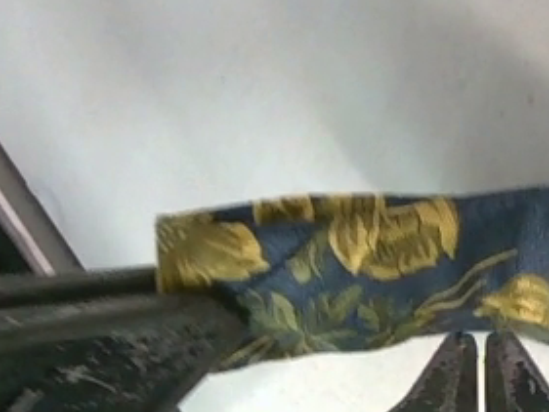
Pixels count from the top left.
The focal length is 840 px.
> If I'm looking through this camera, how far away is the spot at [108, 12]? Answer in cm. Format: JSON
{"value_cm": 27.5}
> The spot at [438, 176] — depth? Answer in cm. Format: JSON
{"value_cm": 20.0}
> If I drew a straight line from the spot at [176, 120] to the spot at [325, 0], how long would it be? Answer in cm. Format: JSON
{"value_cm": 7.0}
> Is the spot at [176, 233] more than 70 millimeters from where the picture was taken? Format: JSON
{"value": true}
